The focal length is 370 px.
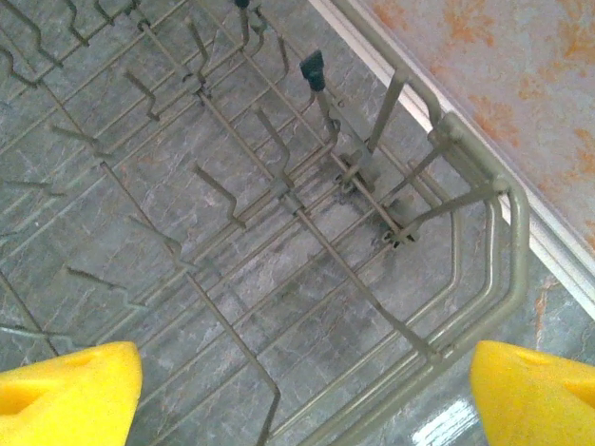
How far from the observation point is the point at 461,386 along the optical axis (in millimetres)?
269

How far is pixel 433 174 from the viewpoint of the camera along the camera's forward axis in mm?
287

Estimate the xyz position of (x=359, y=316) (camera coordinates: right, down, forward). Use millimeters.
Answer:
(47, 70, 280)

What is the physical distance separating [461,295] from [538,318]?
0.189 ft

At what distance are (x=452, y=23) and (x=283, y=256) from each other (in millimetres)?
221

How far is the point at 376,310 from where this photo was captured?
0.279 m

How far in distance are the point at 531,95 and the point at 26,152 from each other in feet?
1.329

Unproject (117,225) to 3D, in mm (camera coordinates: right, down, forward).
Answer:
(-147, 2, 304)

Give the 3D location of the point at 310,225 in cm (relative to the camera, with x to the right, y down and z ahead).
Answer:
(1.0, 0.2, 29.0)

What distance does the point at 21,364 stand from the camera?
0.299 metres

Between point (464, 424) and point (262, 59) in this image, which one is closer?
point (464, 424)

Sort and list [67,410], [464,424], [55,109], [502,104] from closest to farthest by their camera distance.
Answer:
[67,410] < [464,424] < [502,104] < [55,109]

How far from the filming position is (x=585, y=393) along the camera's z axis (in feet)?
0.229

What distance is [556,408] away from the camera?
0.206ft

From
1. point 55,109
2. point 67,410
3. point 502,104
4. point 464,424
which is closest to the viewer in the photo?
point 67,410

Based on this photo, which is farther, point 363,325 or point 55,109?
point 55,109

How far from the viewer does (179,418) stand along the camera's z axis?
0.284 m

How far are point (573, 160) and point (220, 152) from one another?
0.270m

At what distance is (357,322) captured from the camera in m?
0.280

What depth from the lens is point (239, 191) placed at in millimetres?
299

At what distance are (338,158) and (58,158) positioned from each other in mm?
236

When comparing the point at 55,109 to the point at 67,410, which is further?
the point at 55,109
